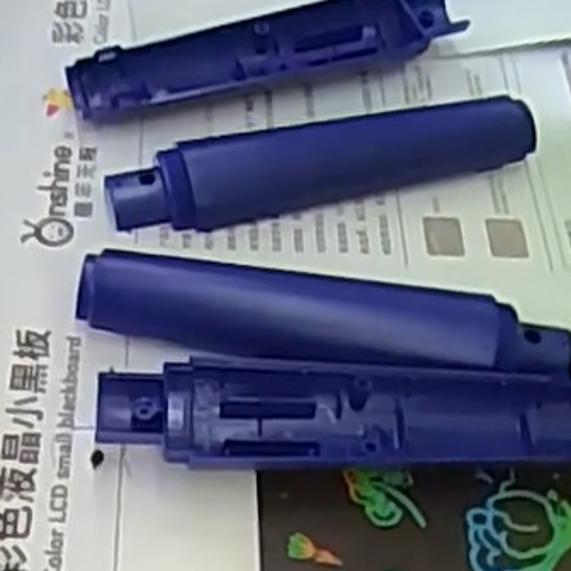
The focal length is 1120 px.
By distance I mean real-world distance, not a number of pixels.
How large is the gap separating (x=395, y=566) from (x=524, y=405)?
7.3cm

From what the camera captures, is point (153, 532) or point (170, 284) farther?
point (170, 284)

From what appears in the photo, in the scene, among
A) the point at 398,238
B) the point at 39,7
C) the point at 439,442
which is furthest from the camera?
the point at 39,7

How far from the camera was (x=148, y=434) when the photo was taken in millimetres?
342

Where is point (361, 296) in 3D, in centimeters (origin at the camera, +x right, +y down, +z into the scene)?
(2.6, 0.4, 38.6)

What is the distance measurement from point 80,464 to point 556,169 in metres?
0.22

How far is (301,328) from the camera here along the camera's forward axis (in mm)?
376

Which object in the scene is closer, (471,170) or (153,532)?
(153,532)

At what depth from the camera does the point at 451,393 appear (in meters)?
0.37

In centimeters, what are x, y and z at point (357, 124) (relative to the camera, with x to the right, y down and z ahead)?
(2.8, -6.2, 43.4)

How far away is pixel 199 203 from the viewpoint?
41.5cm

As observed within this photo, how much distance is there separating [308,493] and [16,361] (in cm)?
10.6

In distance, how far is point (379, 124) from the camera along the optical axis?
0.44 metres

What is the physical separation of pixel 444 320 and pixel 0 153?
181mm

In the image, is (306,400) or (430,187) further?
(430,187)

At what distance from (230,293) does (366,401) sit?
0.194 ft

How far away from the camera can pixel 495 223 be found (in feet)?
1.42

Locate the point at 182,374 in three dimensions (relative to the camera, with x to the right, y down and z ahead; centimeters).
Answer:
(-3.3, 2.9, 36.1)

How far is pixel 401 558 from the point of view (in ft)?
1.14

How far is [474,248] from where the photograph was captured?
427 millimetres

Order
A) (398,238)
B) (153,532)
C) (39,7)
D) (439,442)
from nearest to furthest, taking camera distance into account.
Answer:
1. (153,532)
2. (439,442)
3. (398,238)
4. (39,7)

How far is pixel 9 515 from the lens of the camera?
0.34 metres

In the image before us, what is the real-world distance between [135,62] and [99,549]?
0.661 ft
